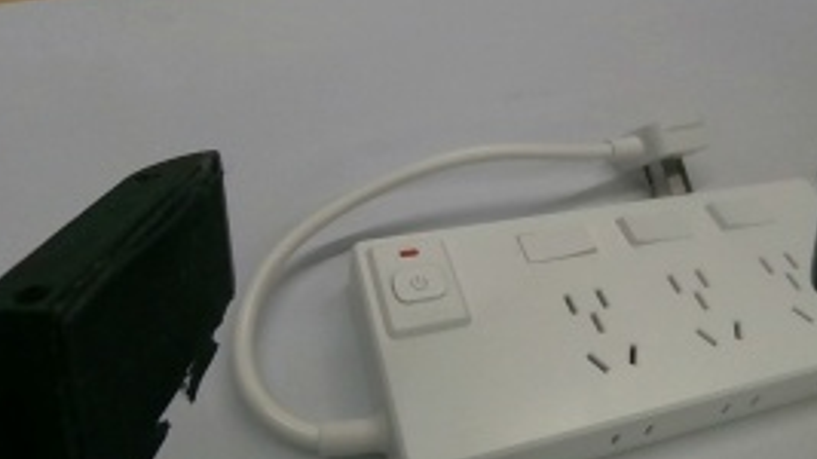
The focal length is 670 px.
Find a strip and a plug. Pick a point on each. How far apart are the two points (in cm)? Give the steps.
Strip: at (601, 328), depth ≈ 23.1 cm
Plug: at (659, 151), depth ≈ 29.9 cm
Gap in the image plane ≈ 7.3 cm
Depth gap = 29.9 − 23.1 = 6.8 cm
Distance = √(gap in the image plane² + depth gap²) = √(7.3² + 6.8²) = 10.0 cm
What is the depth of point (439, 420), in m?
0.199
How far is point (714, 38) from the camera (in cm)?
44.3
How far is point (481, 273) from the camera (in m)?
0.240
